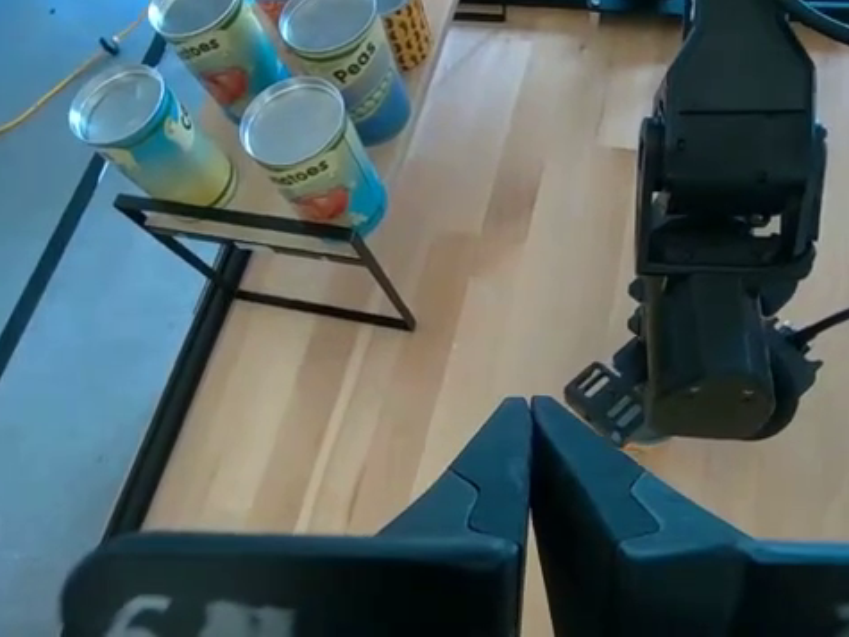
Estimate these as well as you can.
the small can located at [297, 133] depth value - 357 millimetres
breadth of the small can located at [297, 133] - 60 millimetres
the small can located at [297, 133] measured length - 97 millimetres
